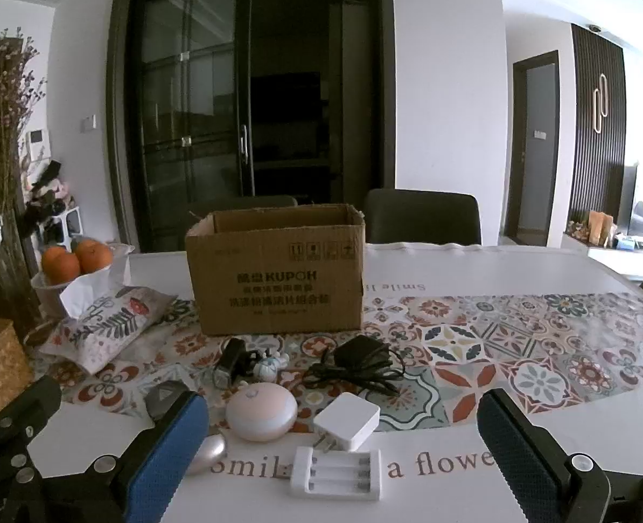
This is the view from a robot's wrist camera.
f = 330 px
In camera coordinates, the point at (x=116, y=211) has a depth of 167 cm.
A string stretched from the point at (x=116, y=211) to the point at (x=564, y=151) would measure 342 cm.
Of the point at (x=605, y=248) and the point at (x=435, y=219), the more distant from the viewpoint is the point at (x=605, y=248).
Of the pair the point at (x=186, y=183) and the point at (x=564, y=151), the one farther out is the point at (x=564, y=151).
